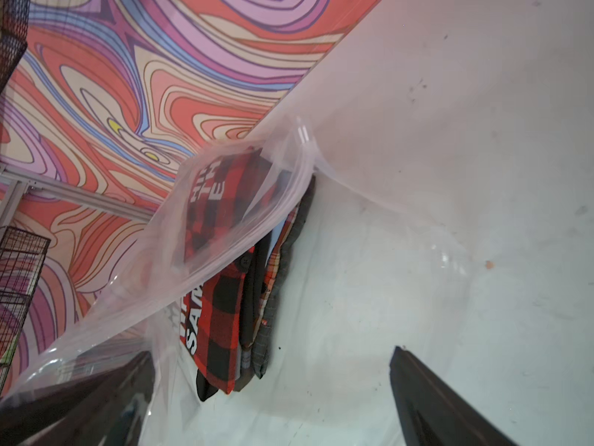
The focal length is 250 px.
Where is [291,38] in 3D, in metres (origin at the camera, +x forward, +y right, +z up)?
(0.444, -0.012, 0.306)

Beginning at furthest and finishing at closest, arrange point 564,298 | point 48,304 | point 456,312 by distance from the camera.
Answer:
point 48,304
point 456,312
point 564,298

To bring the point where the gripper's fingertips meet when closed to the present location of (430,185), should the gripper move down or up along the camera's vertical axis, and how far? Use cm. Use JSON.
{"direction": "up", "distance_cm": 8.7}

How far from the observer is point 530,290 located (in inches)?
7.94

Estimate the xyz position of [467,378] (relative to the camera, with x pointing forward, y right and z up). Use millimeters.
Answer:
(210, 134, -115)

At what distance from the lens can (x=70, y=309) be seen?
627 mm

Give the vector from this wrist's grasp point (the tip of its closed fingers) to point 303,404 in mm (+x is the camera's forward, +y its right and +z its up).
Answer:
(199, 13, -147)

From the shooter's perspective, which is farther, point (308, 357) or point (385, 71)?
point (385, 71)

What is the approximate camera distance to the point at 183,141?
0.603 metres

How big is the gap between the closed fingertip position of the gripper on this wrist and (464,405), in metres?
0.057

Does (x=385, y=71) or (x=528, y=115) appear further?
(x=385, y=71)

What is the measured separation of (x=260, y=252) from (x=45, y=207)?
0.744 metres

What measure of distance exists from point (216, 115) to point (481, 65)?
0.473 metres

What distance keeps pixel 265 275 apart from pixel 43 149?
69.3 centimetres

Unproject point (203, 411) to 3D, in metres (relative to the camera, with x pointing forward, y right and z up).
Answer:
(0.412, -0.161, -0.299)

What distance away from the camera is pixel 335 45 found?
45.9 cm

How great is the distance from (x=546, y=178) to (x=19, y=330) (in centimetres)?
93.2

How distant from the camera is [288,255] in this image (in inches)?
14.63

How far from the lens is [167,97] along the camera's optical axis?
507 mm

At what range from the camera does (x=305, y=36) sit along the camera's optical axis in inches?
17.49

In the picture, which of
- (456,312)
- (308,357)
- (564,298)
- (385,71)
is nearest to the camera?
(564,298)

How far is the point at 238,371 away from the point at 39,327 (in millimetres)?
618

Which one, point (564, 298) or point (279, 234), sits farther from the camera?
point (279, 234)

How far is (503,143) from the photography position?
0.784ft

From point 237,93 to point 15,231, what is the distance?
2.142 ft

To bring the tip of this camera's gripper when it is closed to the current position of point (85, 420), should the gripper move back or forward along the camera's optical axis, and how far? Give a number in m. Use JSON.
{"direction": "back", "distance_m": 0.034}

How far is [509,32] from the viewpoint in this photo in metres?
0.263
